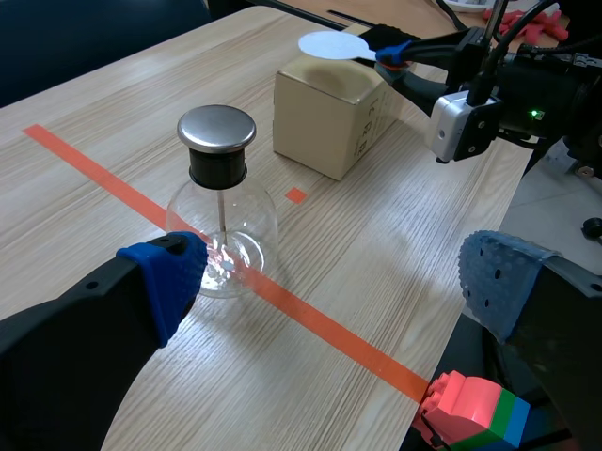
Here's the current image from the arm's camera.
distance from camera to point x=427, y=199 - 0.429 m
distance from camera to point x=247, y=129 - 0.237 m
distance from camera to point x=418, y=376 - 0.298 m
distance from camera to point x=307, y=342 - 0.309 m
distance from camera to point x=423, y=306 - 0.339 m
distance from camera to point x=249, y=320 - 0.317 m
